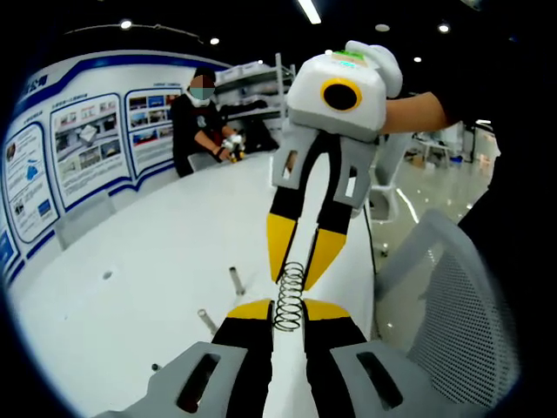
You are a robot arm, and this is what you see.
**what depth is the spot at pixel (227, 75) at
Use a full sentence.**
As far as I can tell, the spot at pixel (227, 75) is 2028 mm from the camera.

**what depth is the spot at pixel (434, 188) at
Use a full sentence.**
As far as I can tell, the spot at pixel (434, 188) is 2644 mm from the camera.

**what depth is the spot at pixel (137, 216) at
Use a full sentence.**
As far as I can tell, the spot at pixel (137, 216) is 638 mm from the camera.

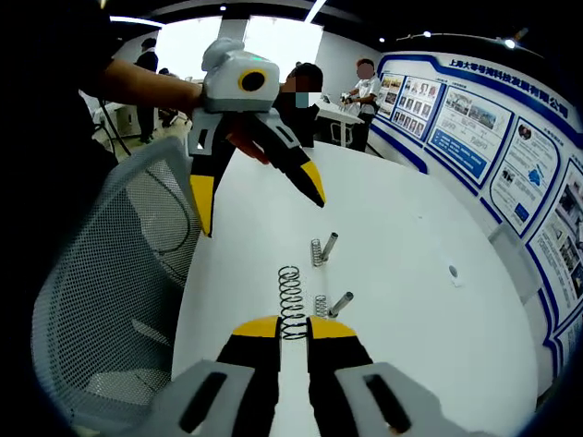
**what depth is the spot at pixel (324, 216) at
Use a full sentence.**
As far as I can tell, the spot at pixel (324, 216) is 423 mm from the camera.

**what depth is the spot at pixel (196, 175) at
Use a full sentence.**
As far as I can tell, the spot at pixel (196, 175) is 150 mm from the camera.

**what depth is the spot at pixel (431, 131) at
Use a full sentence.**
As far as I can tell, the spot at pixel (431, 131) is 2089 mm from the camera.

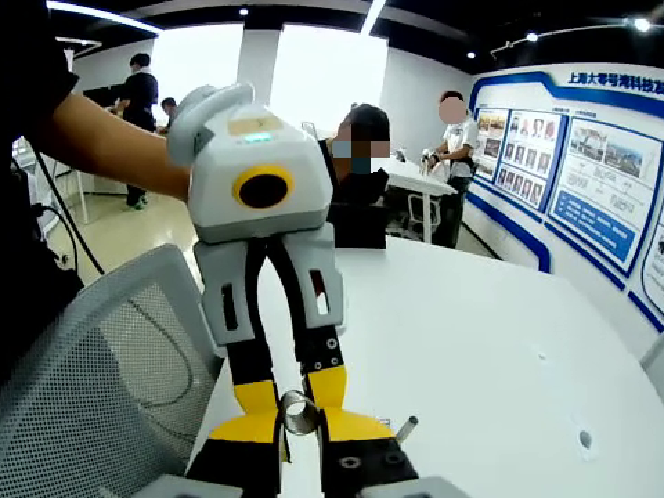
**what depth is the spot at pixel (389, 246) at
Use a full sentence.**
As far as I can tell, the spot at pixel (389, 246) is 797 mm from the camera.

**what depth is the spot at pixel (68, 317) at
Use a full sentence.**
As far as I can tell, the spot at pixel (68, 317) is 174 mm from the camera.

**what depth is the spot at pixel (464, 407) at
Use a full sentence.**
As far as I can tell, the spot at pixel (464, 407) is 338 mm from the camera.

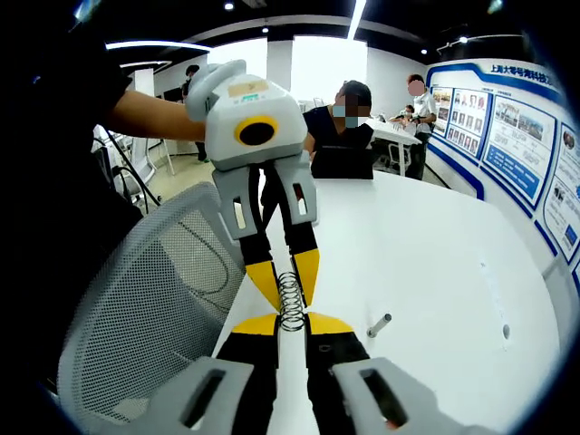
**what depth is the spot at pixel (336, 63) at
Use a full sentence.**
As far as I can tell, the spot at pixel (336, 63) is 3043 mm from the camera.

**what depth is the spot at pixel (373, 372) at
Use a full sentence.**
As far as I can tell, the spot at pixel (373, 372) is 47 mm from the camera.

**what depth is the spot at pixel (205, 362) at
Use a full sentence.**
As far as I can tell, the spot at pixel (205, 362) is 49 mm from the camera.

